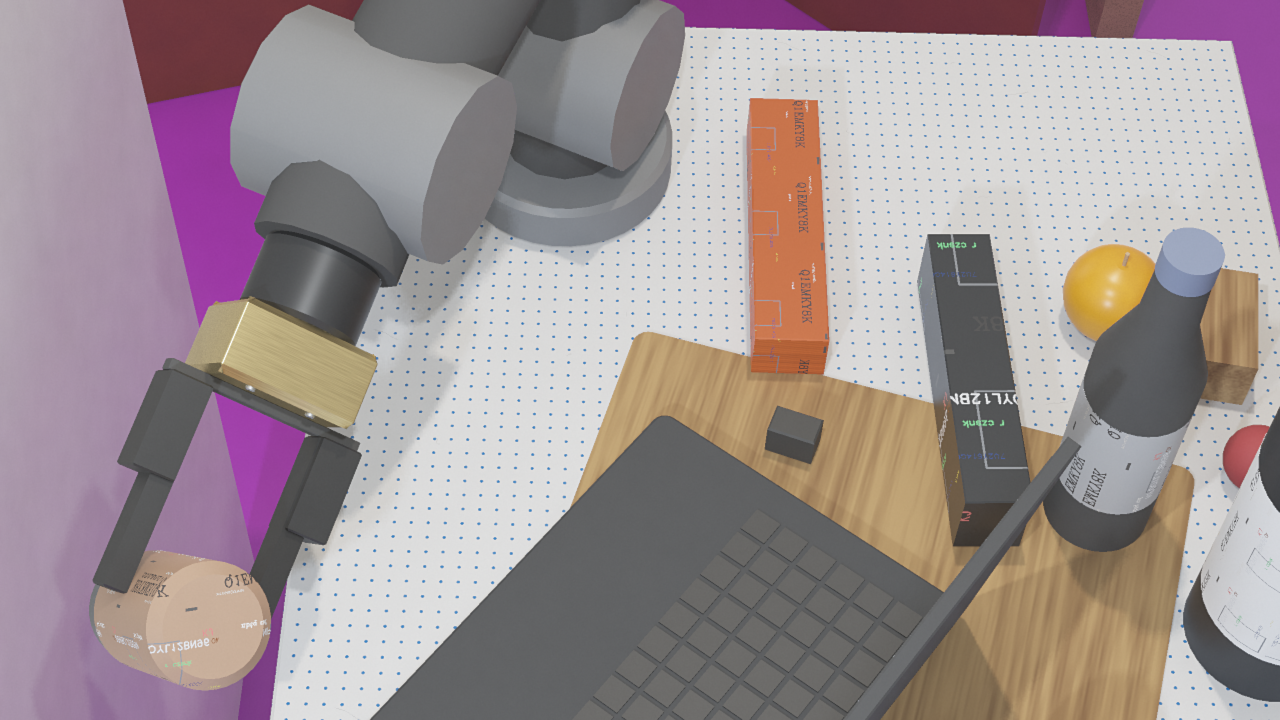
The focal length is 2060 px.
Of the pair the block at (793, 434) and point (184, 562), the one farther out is the block at (793, 434).
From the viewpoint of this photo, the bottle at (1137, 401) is 1.1 m away.
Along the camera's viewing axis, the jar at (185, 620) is 1.0 m out.
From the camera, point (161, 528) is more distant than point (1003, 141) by 0.2 m.
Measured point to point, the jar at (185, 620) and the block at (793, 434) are 0.4 m apart.
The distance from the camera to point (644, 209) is 1.3 m.
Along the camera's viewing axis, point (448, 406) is 1.2 m out.
